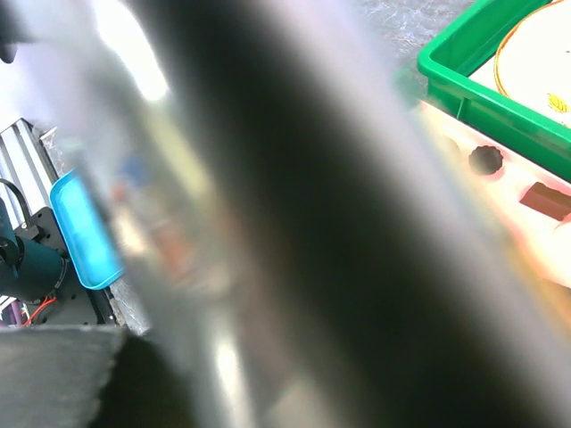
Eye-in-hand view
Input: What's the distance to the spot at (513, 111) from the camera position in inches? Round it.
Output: 11 inches.
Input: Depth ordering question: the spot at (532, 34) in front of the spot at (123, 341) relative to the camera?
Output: No.
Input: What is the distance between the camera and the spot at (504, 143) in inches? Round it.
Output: 13 inches.
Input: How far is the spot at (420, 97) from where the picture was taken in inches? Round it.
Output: 15 inches.
